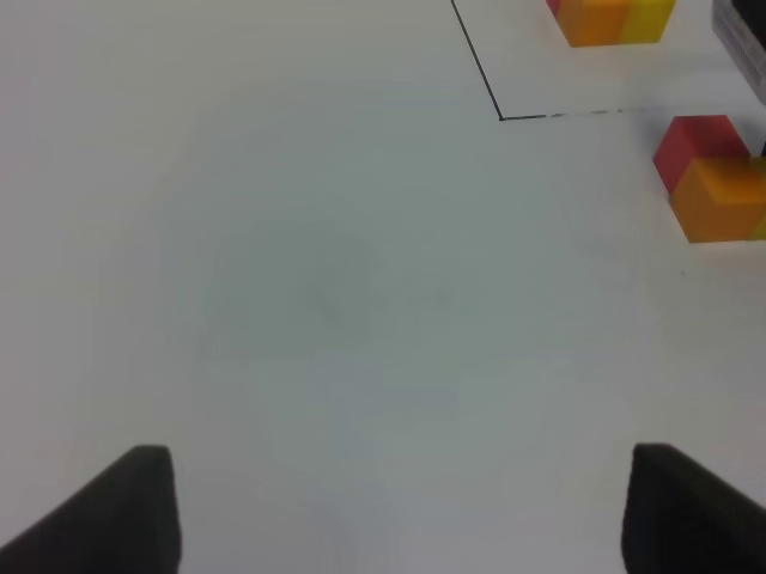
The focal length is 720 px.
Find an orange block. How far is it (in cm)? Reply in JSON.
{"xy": [719, 197], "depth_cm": 45.4}
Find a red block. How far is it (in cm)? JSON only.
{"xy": [695, 136], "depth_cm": 48.4}
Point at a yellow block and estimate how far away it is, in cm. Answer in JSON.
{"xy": [642, 18], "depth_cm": 58.7}
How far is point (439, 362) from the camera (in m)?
0.41
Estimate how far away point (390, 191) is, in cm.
49.2
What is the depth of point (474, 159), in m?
0.52
